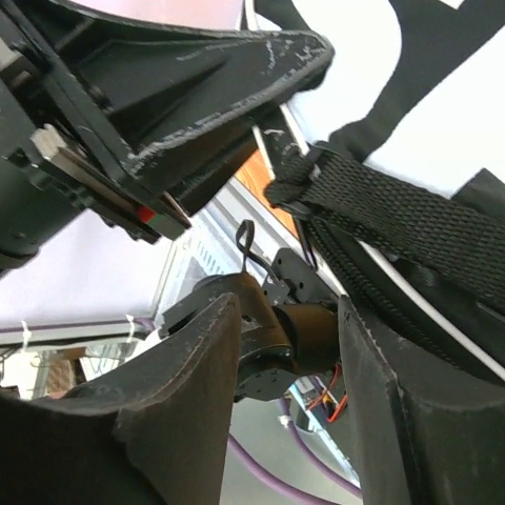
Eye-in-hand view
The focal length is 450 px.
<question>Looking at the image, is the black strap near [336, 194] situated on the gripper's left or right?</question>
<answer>right</answer>
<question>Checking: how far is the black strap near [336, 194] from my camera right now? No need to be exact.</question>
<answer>13 centimeters</answer>
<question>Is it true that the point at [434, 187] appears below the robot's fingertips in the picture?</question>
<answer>no</answer>
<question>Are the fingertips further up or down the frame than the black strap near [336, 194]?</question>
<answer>down</answer>
